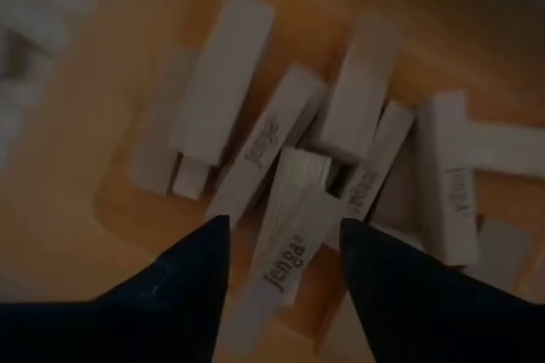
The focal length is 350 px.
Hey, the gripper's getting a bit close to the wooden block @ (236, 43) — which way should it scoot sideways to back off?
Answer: right
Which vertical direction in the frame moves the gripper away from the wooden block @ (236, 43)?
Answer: down
